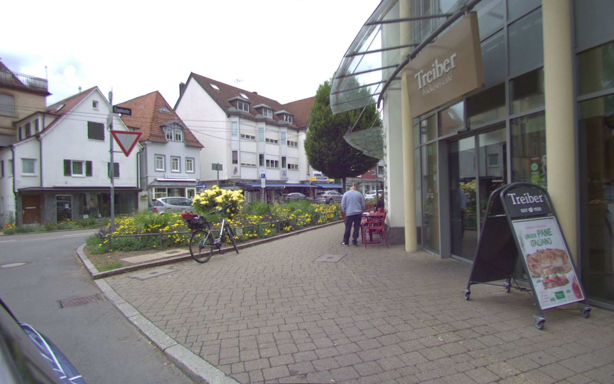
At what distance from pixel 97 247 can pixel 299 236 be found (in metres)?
5.99

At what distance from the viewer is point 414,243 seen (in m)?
7.02

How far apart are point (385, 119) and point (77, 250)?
9.00m

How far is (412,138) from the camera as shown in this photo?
7017 millimetres

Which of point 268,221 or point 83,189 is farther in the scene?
point 83,189

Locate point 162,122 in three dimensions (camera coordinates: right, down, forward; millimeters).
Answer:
(-13090, -6208, 29964)

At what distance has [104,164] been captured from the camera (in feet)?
81.5

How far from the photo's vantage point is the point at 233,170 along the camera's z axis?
111 feet

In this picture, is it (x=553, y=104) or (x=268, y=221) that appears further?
(x=268, y=221)

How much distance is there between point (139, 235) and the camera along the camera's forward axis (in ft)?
28.3

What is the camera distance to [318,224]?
1356 cm

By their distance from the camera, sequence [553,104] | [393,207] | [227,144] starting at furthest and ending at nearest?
[227,144], [393,207], [553,104]

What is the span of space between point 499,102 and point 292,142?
38.2 m

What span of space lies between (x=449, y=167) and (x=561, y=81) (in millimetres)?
2858

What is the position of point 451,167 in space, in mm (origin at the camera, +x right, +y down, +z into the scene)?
(2876, -437, 6172)

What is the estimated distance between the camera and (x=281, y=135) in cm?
4076

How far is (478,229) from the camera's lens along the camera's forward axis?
17.6 ft

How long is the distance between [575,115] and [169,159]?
30.2 m

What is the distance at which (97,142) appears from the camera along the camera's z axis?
966 inches

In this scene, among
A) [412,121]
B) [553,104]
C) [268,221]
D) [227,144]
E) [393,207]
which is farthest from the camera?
[227,144]

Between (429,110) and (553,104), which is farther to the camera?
(429,110)

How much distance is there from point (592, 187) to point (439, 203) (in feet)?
11.2

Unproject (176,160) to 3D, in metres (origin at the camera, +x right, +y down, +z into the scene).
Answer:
(-11.86, -2.83, 30.18)
